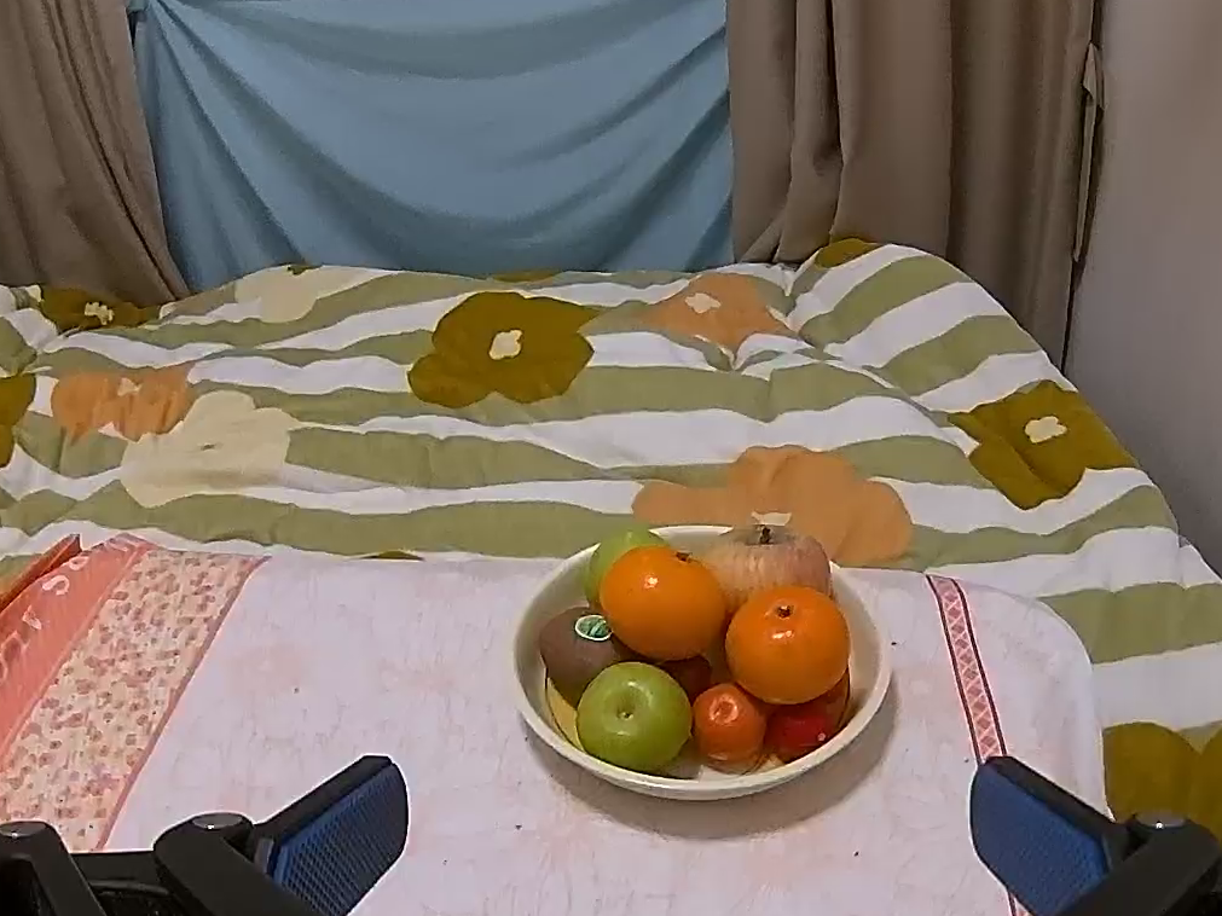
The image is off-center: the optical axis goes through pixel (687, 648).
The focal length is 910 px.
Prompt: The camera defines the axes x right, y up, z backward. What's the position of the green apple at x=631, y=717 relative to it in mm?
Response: [-23, -72, -403]

